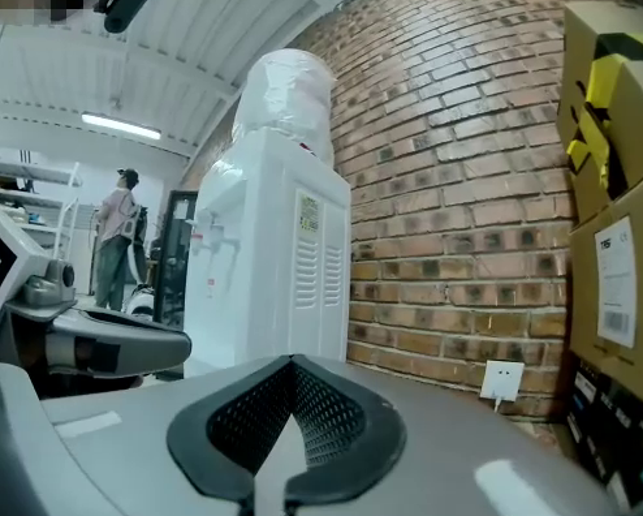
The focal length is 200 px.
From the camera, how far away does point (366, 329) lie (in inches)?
22.37

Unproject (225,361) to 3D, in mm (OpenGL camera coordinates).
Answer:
(-151, -170, -272)

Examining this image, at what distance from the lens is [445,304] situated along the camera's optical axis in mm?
444

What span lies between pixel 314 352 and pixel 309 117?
1.676 feet

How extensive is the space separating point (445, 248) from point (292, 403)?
0.499m

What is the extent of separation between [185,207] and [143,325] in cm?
102.9

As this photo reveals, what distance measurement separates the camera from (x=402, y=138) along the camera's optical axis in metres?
0.549

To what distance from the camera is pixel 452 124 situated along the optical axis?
1.479 feet

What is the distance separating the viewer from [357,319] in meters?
0.592

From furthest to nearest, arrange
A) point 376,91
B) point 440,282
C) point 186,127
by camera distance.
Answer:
point 186,127 > point 376,91 > point 440,282

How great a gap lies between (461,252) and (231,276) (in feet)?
1.692

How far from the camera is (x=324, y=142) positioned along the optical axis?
0.448m

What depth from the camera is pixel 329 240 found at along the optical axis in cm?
40.6

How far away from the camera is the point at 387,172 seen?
57.7 centimetres

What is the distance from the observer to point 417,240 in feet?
1.660

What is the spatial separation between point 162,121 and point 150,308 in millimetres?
3185

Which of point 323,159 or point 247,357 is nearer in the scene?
point 247,357

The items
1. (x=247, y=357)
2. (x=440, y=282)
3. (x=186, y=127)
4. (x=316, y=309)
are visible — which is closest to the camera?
(x=247, y=357)

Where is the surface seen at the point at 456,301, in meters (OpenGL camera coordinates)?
(0.324, -0.102, -0.428)

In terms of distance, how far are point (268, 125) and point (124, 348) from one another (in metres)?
0.469

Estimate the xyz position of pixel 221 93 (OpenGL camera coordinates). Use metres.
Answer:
(-1.169, 2.086, -1.820)

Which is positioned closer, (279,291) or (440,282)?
(279,291)

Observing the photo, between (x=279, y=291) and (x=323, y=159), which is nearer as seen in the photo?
(x=279, y=291)
